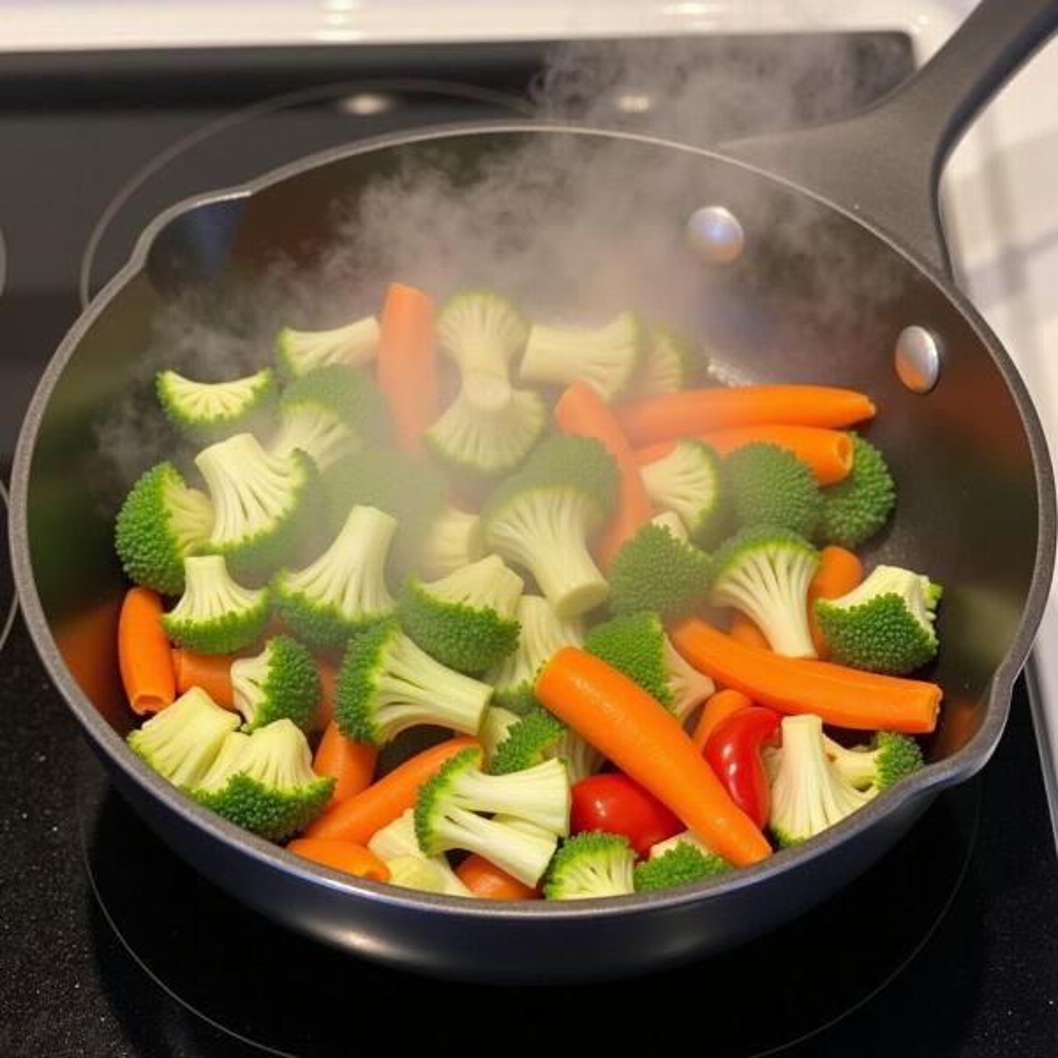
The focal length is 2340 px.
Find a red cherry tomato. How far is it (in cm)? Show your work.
Location: (621, 812)
Edge pixels: (573, 794), (681, 831)
Apparent size = √((681 − 573)² + (831 − 794)²) = 114 px
Real size ≈ 2.9 cm
Distance = focal length × real size / apparent size = 2340 × 2.9 / 114 = 59.5 cm
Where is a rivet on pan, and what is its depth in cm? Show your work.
Location: (917, 358)
Edge pixels: (916, 325), (921, 392)
Apparent size = √((921 − 916)² + (392 − 325)²) = 67 px
Real size ≈ 1.9 cm
Distance = focal length × real size / apparent size = 2340 × 1.9 / 67 = 66.4 cm
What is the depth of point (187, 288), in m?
0.659
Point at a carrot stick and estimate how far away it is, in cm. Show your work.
Location: (810, 685)
Edge pixels: (672, 642), (933, 720)
Apparent size = √((933 − 672)² + (720 − 642)²) = 272 px
Real size ≈ 7.1 cm
Distance = focal length × real size / apparent size = 2340 × 7.1 / 272 = 61.1 cm
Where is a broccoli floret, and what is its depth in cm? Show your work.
Location: (556, 519)
Edge pixels: (556, 612), (559, 436)
Apparent size = √((559 − 556)² + (612 − 436)²) = 176 px
Real size ≈ 4.7 cm
Distance = focal length × real size / apparent size = 2340 × 4.7 / 176 = 62.5 cm
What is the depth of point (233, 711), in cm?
61.5
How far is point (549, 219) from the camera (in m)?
0.699
